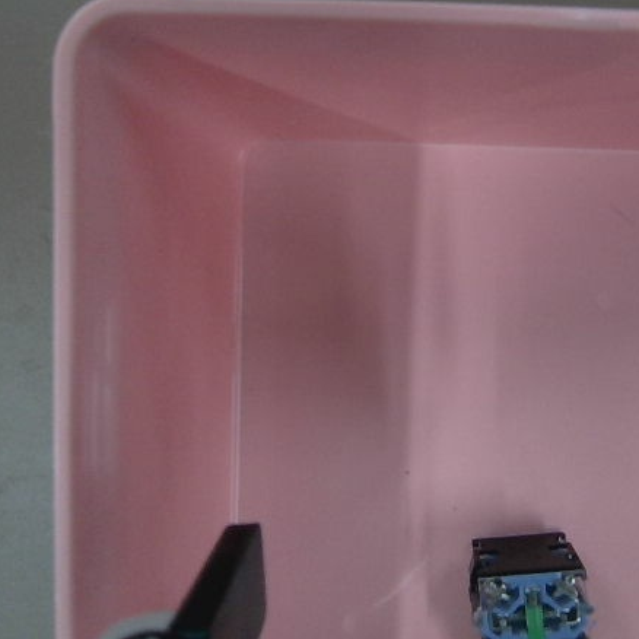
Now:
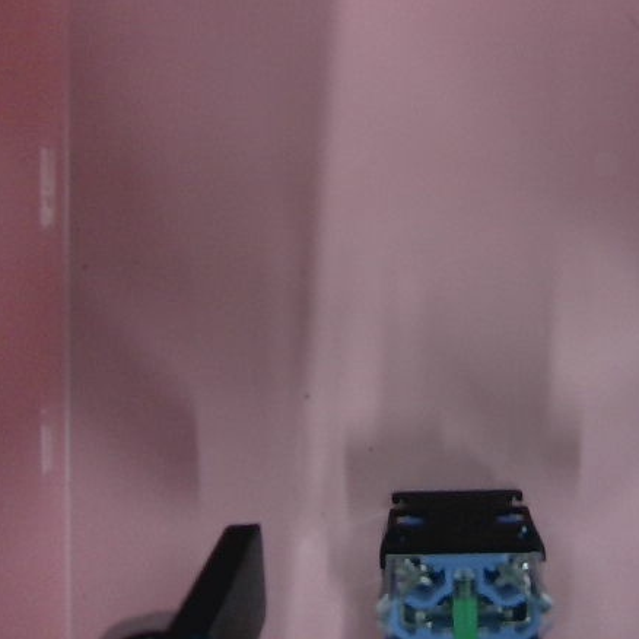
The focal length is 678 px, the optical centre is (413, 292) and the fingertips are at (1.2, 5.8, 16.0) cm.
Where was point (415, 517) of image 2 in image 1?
[491, 554]
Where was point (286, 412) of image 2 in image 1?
[392, 484]
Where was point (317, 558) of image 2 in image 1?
[419, 587]
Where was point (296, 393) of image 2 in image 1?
[399, 470]
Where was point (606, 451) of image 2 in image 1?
[622, 500]
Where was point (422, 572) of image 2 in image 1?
[502, 590]
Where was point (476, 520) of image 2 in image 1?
[536, 551]
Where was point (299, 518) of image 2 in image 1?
[405, 559]
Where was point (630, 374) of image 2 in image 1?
[633, 443]
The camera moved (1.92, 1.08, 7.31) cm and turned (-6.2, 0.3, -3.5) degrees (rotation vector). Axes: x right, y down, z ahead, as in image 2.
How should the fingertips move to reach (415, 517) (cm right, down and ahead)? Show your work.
In image 1: (491, 554)
Lens distortion: small
Without the rotation = (491, 554) rotated by (6.2, -0.3, 3.5) degrees = (471, 477)
Disparity in x = 471 - 415 = 56 px
Pixels from centre = 471 - 413 = 58 px
Depth = (focal length * move right - pixels from centre * move ahead) / disparity = (678 * 1.92 - 58 * 7.31) / 56 = (1301.76 - 423.98) / 56 = 877.78 / 56 = 15.7 cm
Right of the camera = (x - centre x) * depth / focal length = (415 - 413) * 15.7 / 678 = 0.0 cm
Down from the camera = (y - centre y) * depth / focal length = (517 - 292) * 15.7 / 678 = 5.2 cm
Offset = (right, down, depth) - fingertips = (0.0, 5.2, 15.7) - (1.2, 5.8, 16.0) = (-1.2, -0.6, -0.3) cm
Is that point where the fingertips would close? yes
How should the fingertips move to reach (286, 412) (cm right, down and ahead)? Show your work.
In image 1: (392, 484)
Lens distortion: small
Without the rotation = (392, 484) rotated by (6.2, -0.3, 3.5) degrees = (380, 405)
Disparity in x = 380 - 286 = 94 px
Pixels from centre = 380 - 413 = -33 px
Depth = (focal length * move right - pixels from centre * move ahead) / disparity = (678 * 1.92 - (-33) * 7.31) / 94 = (1301.76 - (-241.23)) / 94 = 1542.99 / 94 = 16.4 cm
Right of the camera = (x - centre x) * depth / focal length = (286 - 413) * 16.4 / 678 = -3.1 cm
Down from the camera = (y - centre y) * depth / focal length = (412 - 292) * 16.4 / 678 = 2.9 cm
Offset = (right, down, depth) - fingertips = (-3.1, 2.9, 16.4) - (1.2, 5.8, 16.0) = (-4.3, -2.9, 0.4) cm
Is that point where the fingertips would close? no
